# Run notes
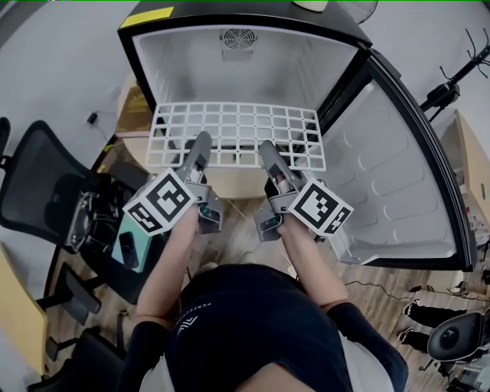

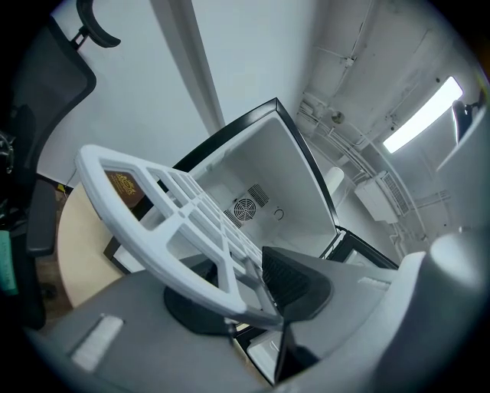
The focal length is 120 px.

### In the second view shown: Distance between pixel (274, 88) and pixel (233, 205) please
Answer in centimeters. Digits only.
135.4

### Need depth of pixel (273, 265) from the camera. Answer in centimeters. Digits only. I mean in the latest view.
7.9

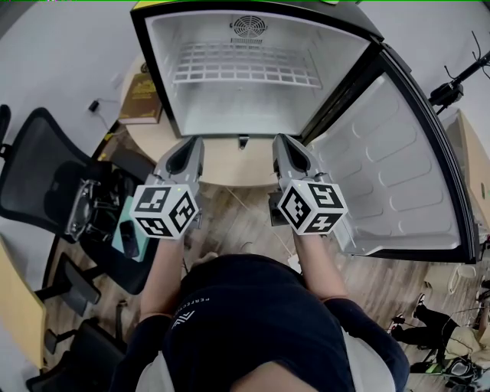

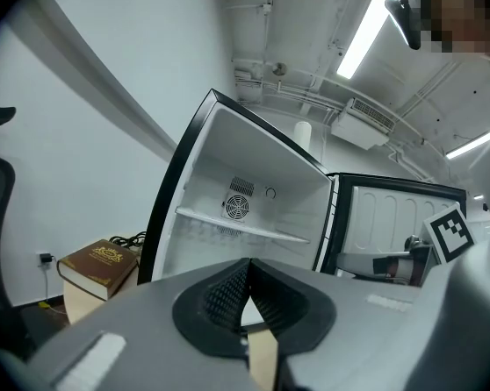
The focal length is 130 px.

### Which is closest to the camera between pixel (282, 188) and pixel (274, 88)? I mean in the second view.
pixel (282, 188)

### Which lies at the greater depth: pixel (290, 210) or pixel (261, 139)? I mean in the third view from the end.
pixel (290, 210)

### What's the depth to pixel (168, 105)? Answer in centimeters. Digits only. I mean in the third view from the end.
60.3

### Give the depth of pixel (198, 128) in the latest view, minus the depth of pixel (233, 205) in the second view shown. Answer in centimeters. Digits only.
-20.4

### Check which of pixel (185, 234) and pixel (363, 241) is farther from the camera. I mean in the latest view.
pixel (185, 234)

